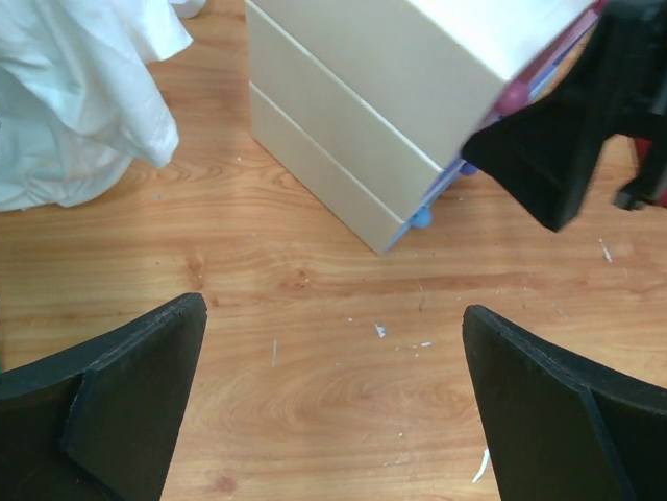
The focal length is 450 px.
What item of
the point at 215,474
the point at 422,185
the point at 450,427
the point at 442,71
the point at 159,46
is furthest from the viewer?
the point at 450,427

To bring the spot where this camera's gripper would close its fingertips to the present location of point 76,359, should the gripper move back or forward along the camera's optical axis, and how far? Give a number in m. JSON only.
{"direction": "back", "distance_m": 0.059}

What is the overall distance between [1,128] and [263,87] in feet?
0.689

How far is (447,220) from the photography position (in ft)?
1.438

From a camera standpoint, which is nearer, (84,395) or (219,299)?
(84,395)

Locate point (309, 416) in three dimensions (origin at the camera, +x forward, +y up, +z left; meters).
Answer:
(0.361, -0.134, 0.020)

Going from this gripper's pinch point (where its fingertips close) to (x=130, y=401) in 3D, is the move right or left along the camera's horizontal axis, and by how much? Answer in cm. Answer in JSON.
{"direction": "left", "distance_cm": 4.4}

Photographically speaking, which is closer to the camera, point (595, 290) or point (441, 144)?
point (441, 144)

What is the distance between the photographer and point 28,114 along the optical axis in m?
0.337

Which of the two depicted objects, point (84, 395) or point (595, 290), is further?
point (595, 290)

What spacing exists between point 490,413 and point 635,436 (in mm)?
60

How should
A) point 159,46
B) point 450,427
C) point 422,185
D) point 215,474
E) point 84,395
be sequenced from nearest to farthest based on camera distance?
point 84,395 < point 159,46 < point 422,185 < point 215,474 < point 450,427

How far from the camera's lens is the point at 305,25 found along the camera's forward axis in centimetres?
26.6

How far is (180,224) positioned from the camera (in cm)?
39.9

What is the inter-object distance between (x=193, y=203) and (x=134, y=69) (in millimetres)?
202

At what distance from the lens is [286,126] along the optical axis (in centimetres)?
36.9

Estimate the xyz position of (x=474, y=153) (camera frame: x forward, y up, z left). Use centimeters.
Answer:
(25.4, 5.4, -8.0)

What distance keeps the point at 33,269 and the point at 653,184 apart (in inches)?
16.86

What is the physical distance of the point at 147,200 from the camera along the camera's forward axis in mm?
402

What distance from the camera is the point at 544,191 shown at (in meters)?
0.223

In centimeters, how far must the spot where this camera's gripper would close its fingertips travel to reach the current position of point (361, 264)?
26.3

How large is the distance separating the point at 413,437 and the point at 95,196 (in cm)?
33.1

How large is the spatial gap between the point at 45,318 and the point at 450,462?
348 millimetres

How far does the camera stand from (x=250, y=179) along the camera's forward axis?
0.423m

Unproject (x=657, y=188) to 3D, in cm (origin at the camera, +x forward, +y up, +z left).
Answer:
(19.9, 2.8, -14.5)

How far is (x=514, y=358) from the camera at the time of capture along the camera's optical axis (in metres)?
0.107

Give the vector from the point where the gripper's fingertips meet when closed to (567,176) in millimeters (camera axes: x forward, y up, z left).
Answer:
(55, 54, -107)
